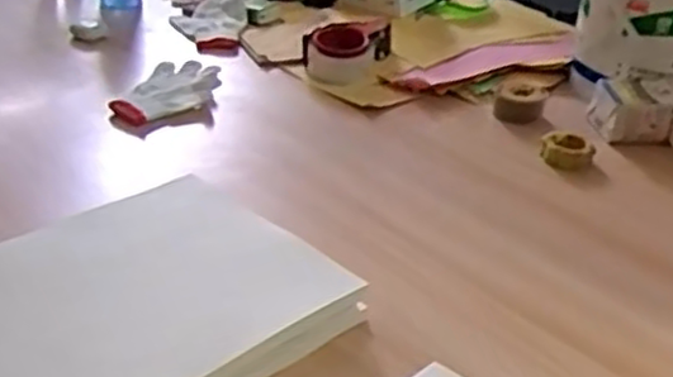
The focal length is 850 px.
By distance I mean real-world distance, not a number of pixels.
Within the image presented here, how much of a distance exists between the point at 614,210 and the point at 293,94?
0.466 metres

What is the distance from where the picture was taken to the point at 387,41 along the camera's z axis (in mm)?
1291

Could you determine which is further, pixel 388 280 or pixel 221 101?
pixel 221 101

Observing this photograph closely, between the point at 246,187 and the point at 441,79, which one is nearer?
the point at 246,187

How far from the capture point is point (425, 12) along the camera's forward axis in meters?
1.426

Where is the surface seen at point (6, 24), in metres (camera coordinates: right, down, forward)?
(-0.513, -0.255, 1.357)

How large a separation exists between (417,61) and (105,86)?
0.451 meters

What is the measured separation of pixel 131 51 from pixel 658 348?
2.803 feet

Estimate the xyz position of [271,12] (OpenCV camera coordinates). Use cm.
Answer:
(-10.6, -29.1, 142.2)

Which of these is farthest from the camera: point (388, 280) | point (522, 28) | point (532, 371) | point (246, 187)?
point (522, 28)

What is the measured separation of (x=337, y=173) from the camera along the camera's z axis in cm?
101.3

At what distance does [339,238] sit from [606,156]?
1.336ft

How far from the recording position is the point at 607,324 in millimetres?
807

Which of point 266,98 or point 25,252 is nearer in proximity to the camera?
point 25,252

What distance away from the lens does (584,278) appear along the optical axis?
0.863 m

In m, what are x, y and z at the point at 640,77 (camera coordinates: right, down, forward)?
(0.430, -0.157, 1.197)

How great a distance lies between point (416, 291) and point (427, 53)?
0.572 metres

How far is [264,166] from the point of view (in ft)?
3.356

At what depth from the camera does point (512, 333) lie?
0.789 m

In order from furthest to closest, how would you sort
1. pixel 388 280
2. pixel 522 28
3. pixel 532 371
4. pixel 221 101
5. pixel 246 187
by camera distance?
pixel 522 28, pixel 221 101, pixel 246 187, pixel 388 280, pixel 532 371

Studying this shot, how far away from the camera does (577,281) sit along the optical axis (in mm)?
861

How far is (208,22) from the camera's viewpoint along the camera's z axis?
136.9 centimetres

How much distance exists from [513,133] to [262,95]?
1.141 ft
